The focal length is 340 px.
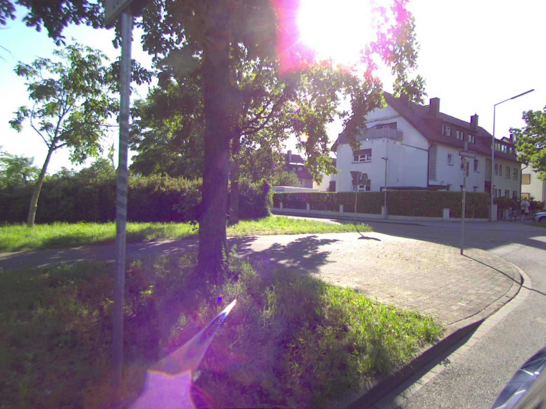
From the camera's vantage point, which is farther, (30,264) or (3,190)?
(3,190)

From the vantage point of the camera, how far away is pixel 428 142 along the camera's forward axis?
98.6ft

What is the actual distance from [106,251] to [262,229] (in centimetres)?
642

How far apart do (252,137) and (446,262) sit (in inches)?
316

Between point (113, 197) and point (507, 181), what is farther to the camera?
point (507, 181)

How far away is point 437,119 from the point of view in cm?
3244

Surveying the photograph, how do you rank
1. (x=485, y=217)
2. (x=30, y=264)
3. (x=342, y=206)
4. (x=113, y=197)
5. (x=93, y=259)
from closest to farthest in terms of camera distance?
(x=30, y=264), (x=93, y=259), (x=113, y=197), (x=485, y=217), (x=342, y=206)

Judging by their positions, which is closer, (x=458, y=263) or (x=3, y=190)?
(x=458, y=263)

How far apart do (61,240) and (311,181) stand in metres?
72.0

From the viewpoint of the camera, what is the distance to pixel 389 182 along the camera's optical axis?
102ft

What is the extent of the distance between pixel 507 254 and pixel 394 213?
16.6 m

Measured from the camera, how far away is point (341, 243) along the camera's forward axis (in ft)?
33.9

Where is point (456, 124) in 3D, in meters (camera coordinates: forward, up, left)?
(33.57, 7.41, -17.68)

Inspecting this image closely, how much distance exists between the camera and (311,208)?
3359 centimetres

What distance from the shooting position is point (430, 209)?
25.0 meters

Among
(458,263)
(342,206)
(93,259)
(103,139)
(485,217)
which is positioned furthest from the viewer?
(342,206)

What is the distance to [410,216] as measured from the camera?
83.8 ft

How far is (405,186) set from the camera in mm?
30568

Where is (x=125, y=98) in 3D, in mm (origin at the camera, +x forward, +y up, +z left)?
(2027, 625, 906)

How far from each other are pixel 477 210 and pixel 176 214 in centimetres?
2114

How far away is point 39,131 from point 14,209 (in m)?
6.14

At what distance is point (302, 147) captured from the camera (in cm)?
1643

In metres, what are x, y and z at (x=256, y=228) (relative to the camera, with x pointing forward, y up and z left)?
(12.99, -0.88, 0.65)
